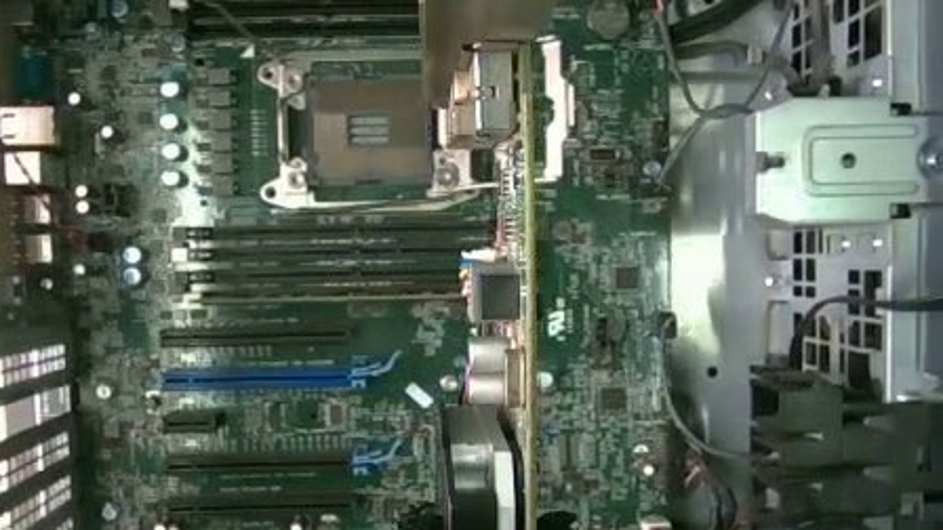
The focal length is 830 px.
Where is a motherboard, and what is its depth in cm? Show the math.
Position in the image: (295, 276)
Opposite edges: (45, 285), (666, 269)
Size in the image = √((666 - 45)² + (285 - 269)²) = 621 px
Real size ≈ 29.4 cm
Distance = focal length × real size / size in the image = 830 × 29.4 / 621 = 39.3 cm
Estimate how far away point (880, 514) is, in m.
0.325
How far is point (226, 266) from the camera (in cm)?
39.2
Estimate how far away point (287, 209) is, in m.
0.392
